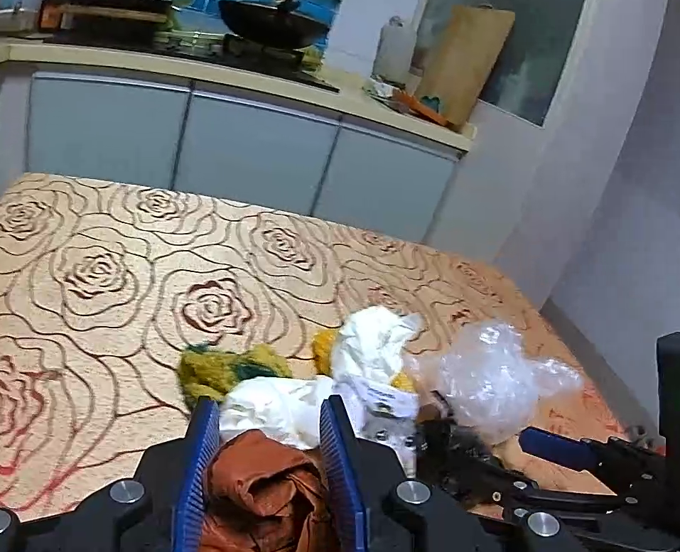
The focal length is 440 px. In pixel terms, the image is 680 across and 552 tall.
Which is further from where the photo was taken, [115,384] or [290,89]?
[290,89]

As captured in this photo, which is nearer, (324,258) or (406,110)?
(324,258)

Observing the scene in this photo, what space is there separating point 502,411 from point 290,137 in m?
0.865

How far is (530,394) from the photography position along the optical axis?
0.915ft

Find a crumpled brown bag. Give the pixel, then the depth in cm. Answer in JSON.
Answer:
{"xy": [265, 550], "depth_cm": 8.8}

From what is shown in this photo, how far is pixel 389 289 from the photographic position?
0.437 m

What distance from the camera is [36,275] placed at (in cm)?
26.8

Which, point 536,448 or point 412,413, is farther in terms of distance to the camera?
point 536,448

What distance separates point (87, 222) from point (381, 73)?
4.469 feet

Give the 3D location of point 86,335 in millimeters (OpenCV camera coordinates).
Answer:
(-159, 37, 242)

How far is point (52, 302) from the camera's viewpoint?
0.829 ft

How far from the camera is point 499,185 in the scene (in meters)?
1.053

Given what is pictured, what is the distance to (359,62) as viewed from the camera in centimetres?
147.6

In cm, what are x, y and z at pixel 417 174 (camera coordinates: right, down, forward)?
(21.6, -27.6, 116.7)

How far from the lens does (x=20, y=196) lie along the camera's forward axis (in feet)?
1.154

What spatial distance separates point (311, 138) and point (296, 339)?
79.0 cm

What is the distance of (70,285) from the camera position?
27.4 centimetres

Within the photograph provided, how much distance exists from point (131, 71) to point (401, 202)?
2.510ft
